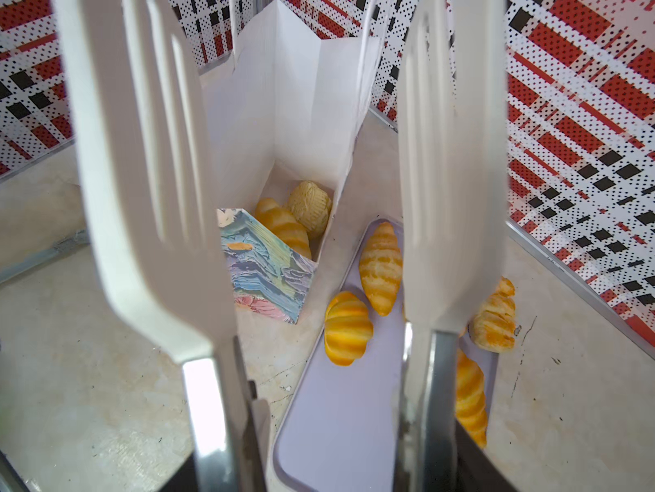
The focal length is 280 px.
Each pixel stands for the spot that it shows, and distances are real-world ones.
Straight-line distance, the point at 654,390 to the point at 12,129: 1.125 m.
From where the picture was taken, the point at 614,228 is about 0.465 m away.
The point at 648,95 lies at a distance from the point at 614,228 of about 0.216 m.
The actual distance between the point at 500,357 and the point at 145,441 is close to 0.509 m.
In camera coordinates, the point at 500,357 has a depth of 0.443 m.
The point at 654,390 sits 0.470 m from the camera.
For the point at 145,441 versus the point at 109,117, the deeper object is the point at 145,441.
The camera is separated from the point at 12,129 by 0.429 m.
